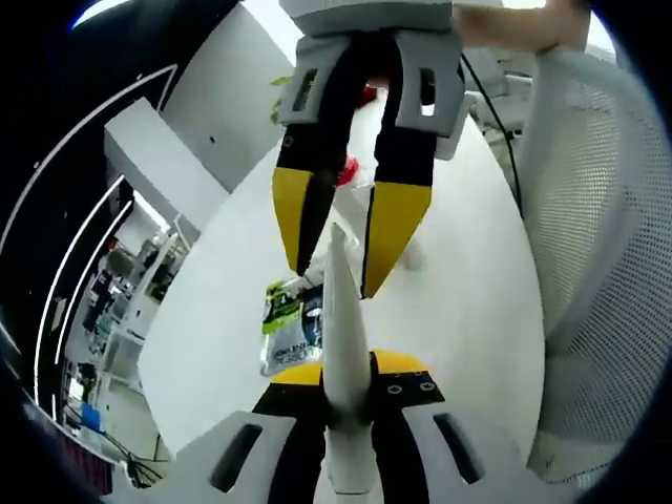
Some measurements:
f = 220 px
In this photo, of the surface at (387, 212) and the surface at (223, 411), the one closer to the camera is the surface at (387, 212).
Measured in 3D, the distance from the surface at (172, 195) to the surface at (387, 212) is 300.0 cm.
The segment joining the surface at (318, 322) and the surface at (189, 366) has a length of 35.2 cm.
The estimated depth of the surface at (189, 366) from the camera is 34.8 cm.
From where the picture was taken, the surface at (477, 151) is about 30.5 cm away.
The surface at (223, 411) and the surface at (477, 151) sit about 59.2 cm from each other.
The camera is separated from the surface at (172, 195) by 211.6 cm.
